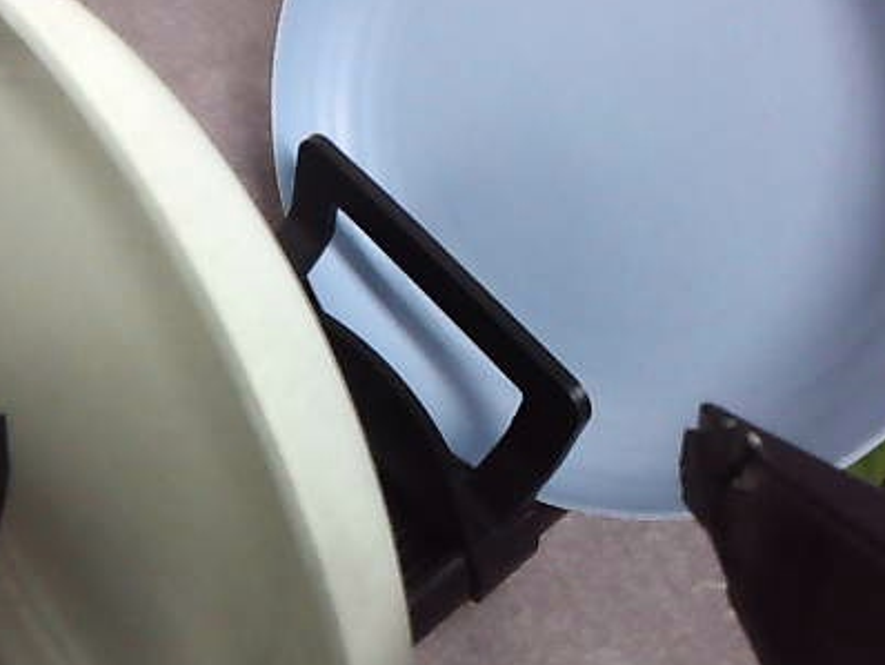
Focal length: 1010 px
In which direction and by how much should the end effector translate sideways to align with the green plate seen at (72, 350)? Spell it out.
left five centimetres
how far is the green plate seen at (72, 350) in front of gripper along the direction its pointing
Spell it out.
five centimetres
